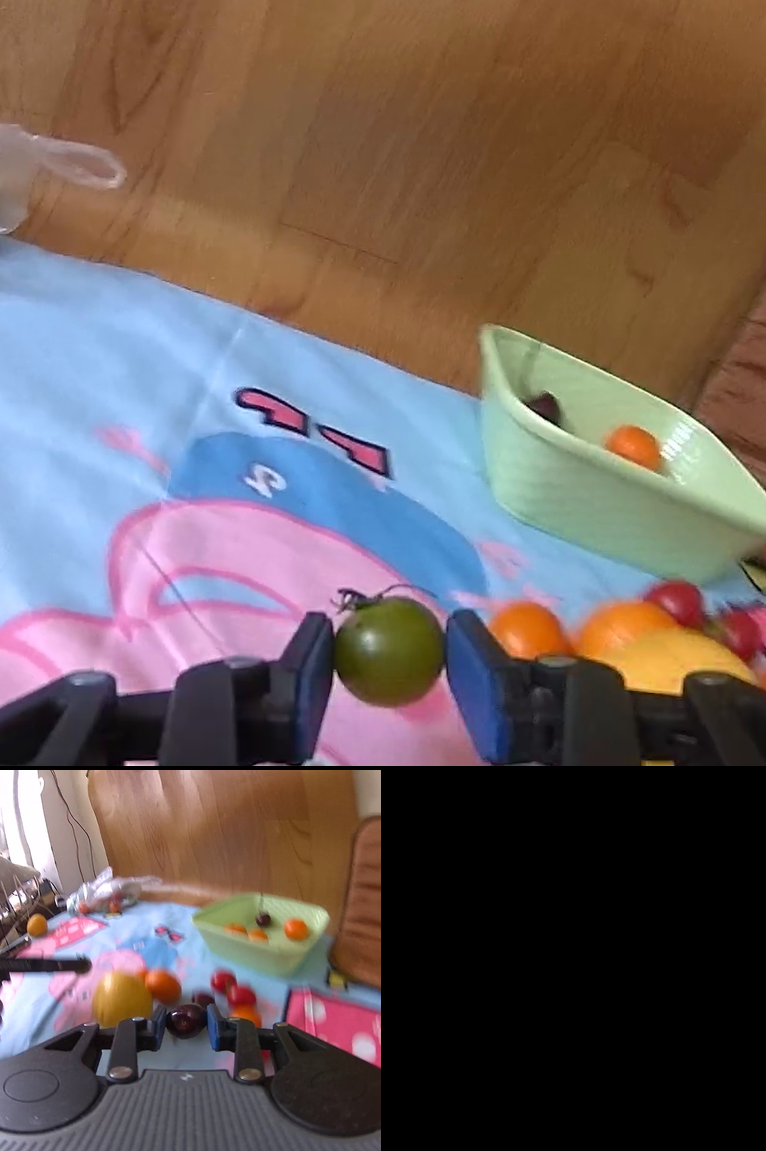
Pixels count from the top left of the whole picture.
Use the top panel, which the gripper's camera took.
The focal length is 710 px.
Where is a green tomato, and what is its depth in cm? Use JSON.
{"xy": [387, 653], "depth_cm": 14.6}
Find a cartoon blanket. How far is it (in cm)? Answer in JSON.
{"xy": [4, 478], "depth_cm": 21.6}
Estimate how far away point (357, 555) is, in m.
0.264
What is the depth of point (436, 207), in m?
0.462
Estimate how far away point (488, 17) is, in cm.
38.2
